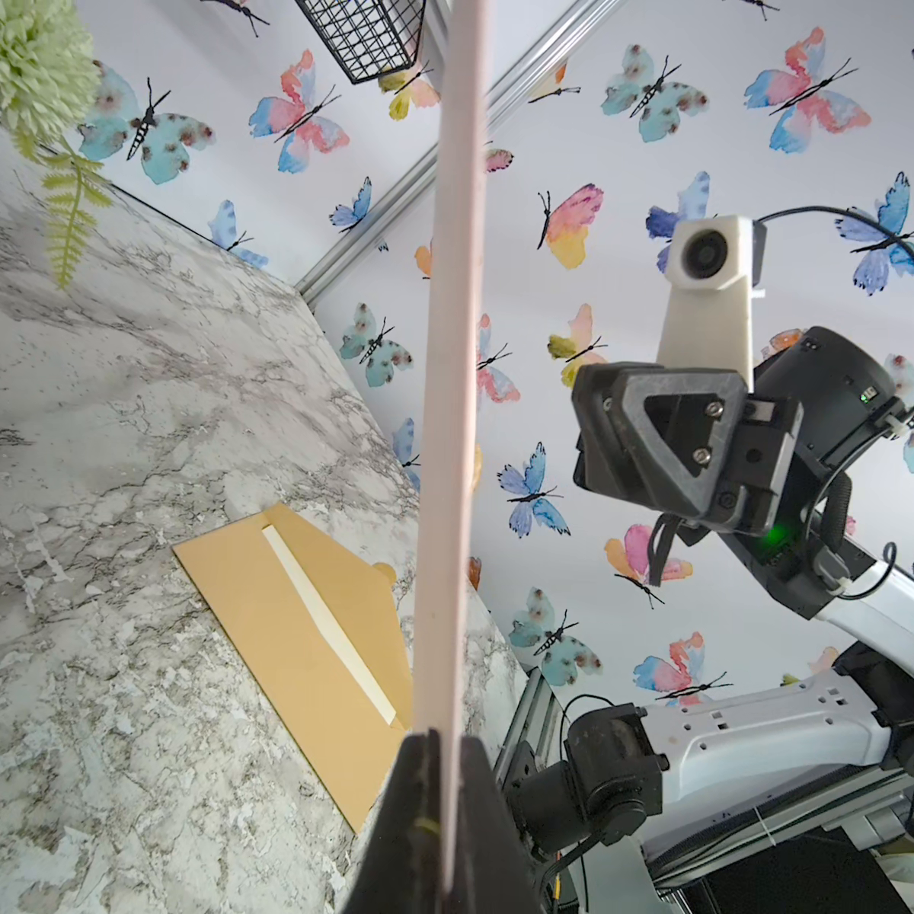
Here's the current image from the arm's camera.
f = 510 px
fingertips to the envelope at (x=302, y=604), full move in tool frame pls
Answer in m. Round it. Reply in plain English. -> In the gripper's frame, the offset from the fingertips to the envelope at (x=302, y=604) is 0.11 metres left, 0.20 metres down and 0.27 metres forward.
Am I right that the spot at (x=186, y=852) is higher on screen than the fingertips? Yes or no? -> No.
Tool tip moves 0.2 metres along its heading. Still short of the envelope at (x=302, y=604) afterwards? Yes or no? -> Yes.
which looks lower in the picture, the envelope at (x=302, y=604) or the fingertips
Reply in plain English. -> In the picture, the fingertips appear lower than the envelope at (x=302, y=604).
